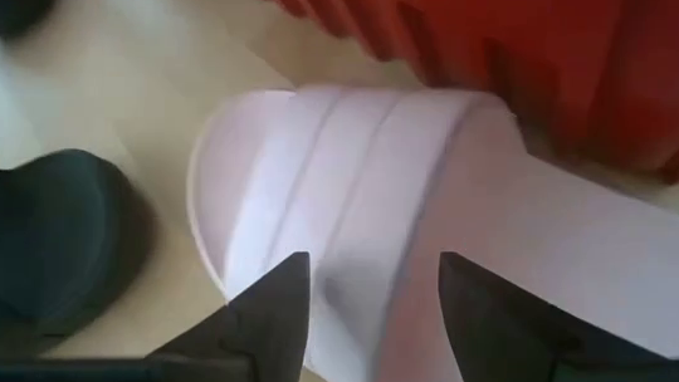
**A box must be placed so both the pink slide near 375,177 and the black slide near 48,223 are to its left in the image. Which one should it sit just beside, the pink slide near 375,177 or the black slide near 48,223?
[a] the black slide [b] the pink slide**
b

**Suppose one were moved onto the camera's line of sight to the other, both keeping their distances. Which of the pink slide near 375,177 or the black slide near 48,223 would be blocked?
[a] the pink slide [b] the black slide**
b

**Would cropping away the left half of the photo leave the black slide near 48,223 in it?
[a] yes [b] no**
b

